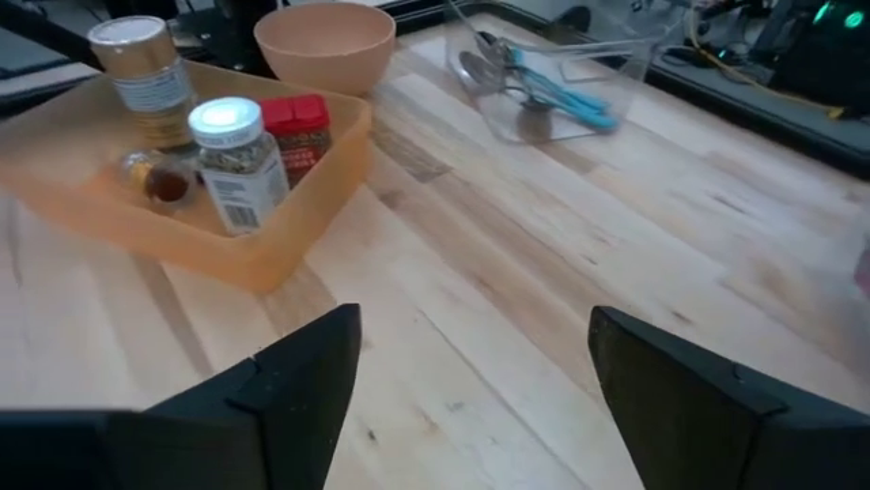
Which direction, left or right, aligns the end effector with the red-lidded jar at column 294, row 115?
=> I'm going with left.
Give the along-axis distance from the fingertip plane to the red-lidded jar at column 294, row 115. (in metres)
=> 0.258 metres.
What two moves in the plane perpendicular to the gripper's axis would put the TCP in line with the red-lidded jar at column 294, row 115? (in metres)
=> It's 0.120 metres left and 0.032 metres up in the gripper's frame.
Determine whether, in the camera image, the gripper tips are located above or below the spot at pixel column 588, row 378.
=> In the camera image, the gripper tips are above the spot at pixel column 588, row 378.
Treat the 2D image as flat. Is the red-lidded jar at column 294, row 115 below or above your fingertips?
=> In the 2D image, the red-lidded jar at column 294, row 115 is above the fingertips.
